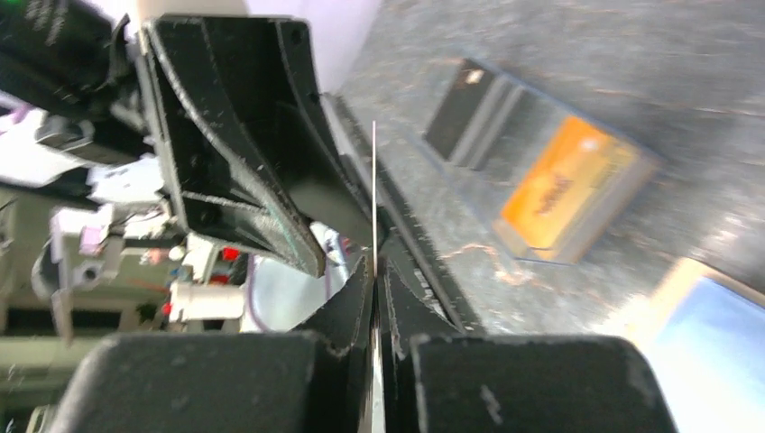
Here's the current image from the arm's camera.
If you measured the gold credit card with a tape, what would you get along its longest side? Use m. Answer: 0.083
